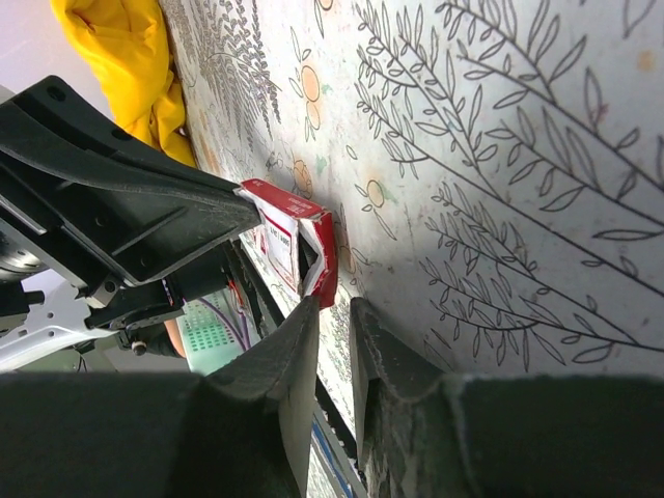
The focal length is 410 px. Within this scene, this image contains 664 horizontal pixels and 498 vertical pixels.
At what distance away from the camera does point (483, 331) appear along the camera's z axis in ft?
0.291

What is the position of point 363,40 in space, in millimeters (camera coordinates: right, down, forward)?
(6, -48, 92)

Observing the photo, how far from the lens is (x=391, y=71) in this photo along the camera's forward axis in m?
0.087

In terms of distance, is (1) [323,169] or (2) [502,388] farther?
(1) [323,169]

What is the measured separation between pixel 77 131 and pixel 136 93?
0.197 meters

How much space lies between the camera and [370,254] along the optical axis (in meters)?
0.129

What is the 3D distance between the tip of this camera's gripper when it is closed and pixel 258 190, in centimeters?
6.7

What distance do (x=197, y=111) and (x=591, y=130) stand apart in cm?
35.6

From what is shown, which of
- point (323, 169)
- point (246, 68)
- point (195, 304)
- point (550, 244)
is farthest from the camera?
point (195, 304)

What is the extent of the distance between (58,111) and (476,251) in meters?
0.202

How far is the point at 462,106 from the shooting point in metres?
0.072

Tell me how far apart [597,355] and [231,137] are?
23.9 cm

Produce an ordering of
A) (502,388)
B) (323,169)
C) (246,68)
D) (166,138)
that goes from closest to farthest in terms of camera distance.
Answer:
(502,388) < (323,169) < (246,68) < (166,138)

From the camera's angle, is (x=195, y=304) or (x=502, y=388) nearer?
(x=502, y=388)

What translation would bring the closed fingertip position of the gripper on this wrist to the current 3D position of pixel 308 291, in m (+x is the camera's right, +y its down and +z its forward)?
(-0.009, -0.005, 0.003)

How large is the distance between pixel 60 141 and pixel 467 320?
0.190 metres

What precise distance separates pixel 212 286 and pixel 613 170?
1.498ft

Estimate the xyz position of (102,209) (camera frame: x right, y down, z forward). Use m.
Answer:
(-0.116, -0.022, 0.200)

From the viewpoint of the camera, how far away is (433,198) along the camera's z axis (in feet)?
0.292

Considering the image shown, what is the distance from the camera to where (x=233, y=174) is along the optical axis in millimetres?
295

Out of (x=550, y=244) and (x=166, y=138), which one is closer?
(x=550, y=244)

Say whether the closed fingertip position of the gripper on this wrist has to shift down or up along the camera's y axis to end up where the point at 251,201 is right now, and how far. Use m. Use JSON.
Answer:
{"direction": "up", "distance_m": 0.043}

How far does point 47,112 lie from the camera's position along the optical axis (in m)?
0.187

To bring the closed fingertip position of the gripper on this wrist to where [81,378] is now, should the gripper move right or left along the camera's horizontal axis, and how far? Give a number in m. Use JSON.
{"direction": "left", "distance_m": 0.021}

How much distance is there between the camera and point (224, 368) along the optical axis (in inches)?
3.17

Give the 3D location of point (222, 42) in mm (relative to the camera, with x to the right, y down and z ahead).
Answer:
(-57, -106, 202)

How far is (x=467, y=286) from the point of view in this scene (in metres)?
0.089
